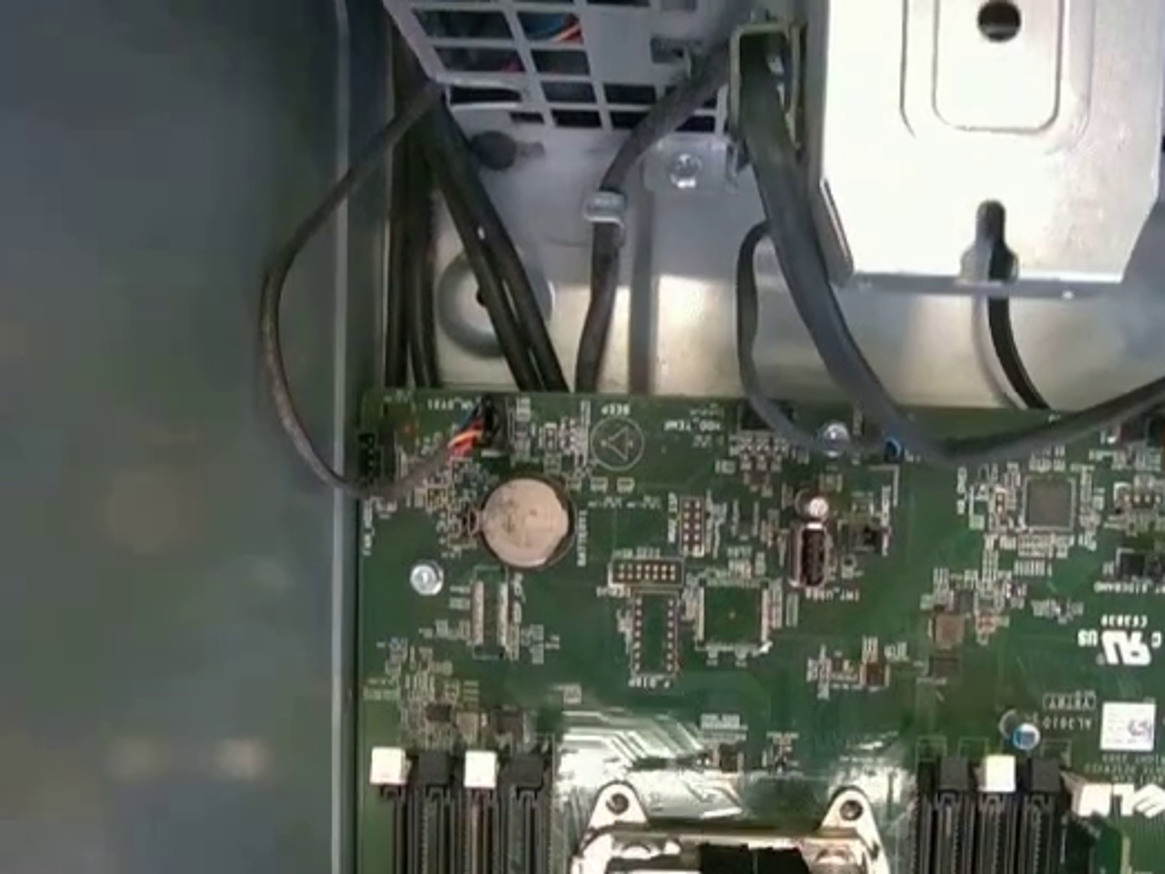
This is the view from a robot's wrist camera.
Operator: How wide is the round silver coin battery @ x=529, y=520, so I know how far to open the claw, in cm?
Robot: 2.1 cm
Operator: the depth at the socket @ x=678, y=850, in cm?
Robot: 20.7 cm
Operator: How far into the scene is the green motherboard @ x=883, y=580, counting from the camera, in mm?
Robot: 211 mm
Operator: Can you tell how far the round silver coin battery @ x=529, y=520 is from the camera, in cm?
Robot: 20.3 cm
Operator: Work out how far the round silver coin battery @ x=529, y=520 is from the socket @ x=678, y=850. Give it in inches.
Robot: 3.3 in
